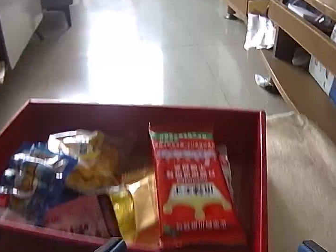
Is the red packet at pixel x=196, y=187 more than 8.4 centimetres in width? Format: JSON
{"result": false}
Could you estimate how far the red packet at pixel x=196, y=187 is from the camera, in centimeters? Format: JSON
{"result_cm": 27.3}
